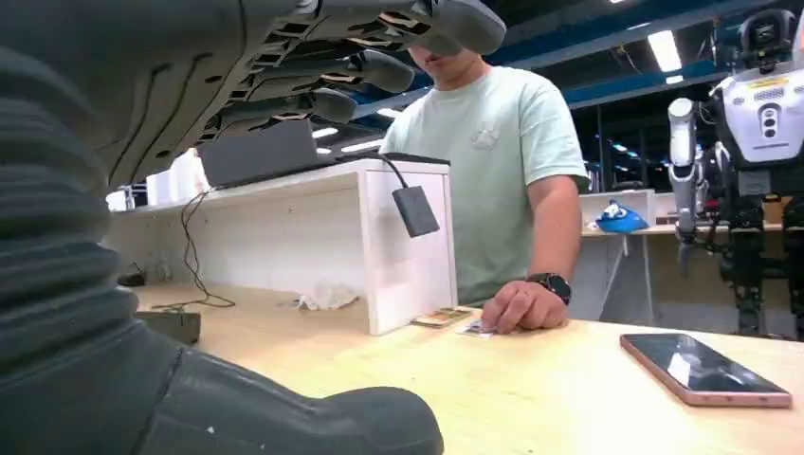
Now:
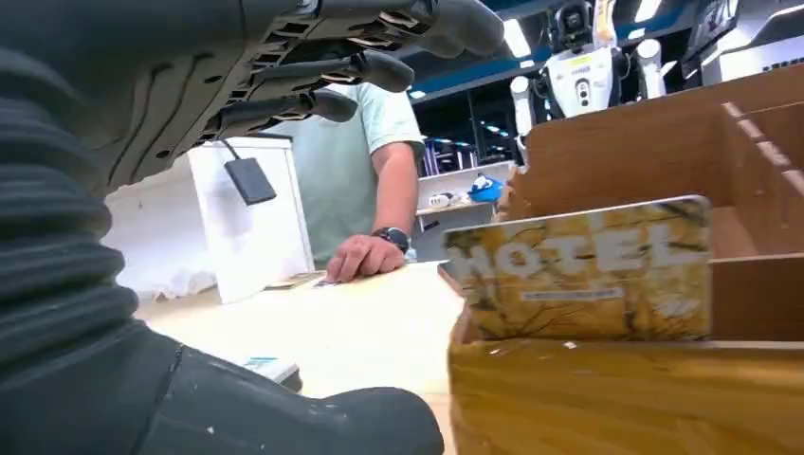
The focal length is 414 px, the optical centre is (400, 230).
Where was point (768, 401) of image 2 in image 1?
out of view
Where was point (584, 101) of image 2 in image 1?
[769, 131]
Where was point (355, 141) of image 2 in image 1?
[509, 169]
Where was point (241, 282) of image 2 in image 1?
[391, 315]
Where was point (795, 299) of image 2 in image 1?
out of view
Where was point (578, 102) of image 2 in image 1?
[761, 132]
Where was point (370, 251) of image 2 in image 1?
[533, 303]
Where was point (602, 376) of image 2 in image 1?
out of view
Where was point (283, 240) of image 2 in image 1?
[433, 271]
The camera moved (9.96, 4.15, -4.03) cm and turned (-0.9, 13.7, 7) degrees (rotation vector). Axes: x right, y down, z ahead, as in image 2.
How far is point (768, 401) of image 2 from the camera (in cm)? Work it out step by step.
Match in image 1: out of view, so can't triangulate
Estimated depth ≈ 8.3 cm
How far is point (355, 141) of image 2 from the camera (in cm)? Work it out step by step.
Match in image 1: (509, 169)
Lens distortion: small
With the camera's turn undone = (509, 169) rotated by (0.9, -13.7, -7) degrees = (400, 158)
Disparity in x = 400 − 355 = 45 px
Pixels from centre = 400 − 400 = 0 px
Depth = (focal length × move right − pixels from centre × move ahead) / disparity = (414 × 9.96 − 0 × (-4.03)) / 45 = (4123.44 − 0) / 45 = 4123.44 / 45 = 91.6 cm
